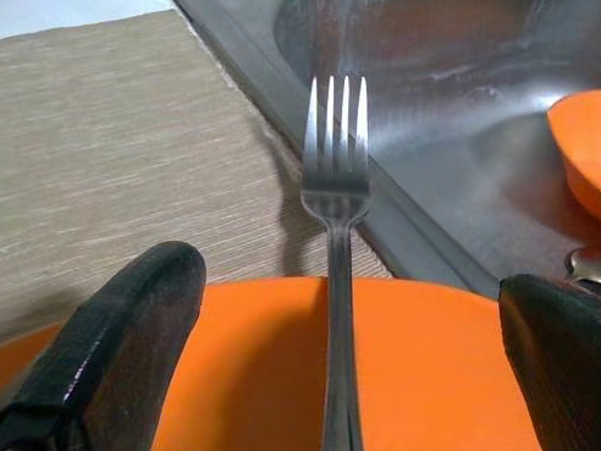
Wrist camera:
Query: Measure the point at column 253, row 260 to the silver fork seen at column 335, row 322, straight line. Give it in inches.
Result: 1.8 inches
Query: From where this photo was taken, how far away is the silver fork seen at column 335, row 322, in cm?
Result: The silver fork seen at column 335, row 322 sits about 14.5 centimeters away.
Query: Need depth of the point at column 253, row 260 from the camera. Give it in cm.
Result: I'd say 18.0 centimeters.
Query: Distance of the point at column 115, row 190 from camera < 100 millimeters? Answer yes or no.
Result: no
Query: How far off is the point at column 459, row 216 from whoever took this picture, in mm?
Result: The camera is 448 millimeters from the point at column 459, row 216.
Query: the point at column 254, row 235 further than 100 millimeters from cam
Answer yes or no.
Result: yes
